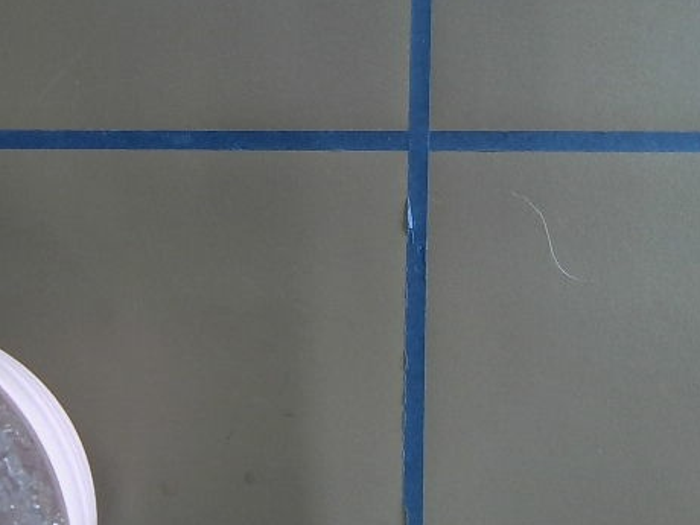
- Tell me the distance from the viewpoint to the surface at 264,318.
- Looks like 360mm.
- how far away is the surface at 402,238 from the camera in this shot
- The surface at 402,238 sits about 358mm away.
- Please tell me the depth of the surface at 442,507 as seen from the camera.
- Estimated at 360mm.
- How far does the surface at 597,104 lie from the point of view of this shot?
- Around 355mm.
